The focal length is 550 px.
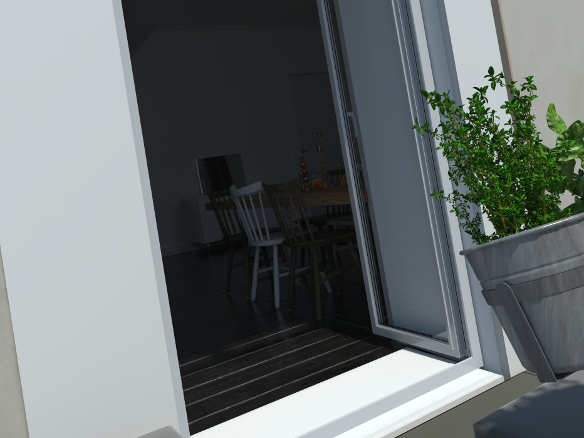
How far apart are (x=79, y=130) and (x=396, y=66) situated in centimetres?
1584

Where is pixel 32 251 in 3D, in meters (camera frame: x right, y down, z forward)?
(-0.60, 0.07, 1.32)

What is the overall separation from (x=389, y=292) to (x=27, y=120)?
1408cm

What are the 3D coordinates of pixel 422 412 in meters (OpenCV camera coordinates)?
(0.43, 0.63, 1.91)

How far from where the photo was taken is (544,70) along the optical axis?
6.87ft

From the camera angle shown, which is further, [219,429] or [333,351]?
[333,351]

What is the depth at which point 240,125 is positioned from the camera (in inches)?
318

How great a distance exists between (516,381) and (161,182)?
20.1ft

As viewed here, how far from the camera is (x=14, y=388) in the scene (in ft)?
4.01

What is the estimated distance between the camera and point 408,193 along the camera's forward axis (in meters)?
16.0

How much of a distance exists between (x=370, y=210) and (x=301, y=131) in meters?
6.85

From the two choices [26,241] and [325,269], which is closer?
[26,241]

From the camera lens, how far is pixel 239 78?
8.06 m

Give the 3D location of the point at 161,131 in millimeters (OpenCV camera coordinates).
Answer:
(-1790, -1191, 7507)

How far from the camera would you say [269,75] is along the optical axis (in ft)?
27.2

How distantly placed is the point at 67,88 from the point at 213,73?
6.78 meters

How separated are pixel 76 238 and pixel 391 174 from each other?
14.9 m

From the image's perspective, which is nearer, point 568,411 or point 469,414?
point 568,411

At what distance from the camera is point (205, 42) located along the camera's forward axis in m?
7.80

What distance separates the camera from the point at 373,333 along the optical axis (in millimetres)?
2701

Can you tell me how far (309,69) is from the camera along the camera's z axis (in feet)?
28.3

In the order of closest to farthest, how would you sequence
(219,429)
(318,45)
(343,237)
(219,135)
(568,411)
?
(568,411) < (219,429) < (343,237) < (219,135) < (318,45)

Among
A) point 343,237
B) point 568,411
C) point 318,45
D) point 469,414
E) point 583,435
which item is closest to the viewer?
point 583,435
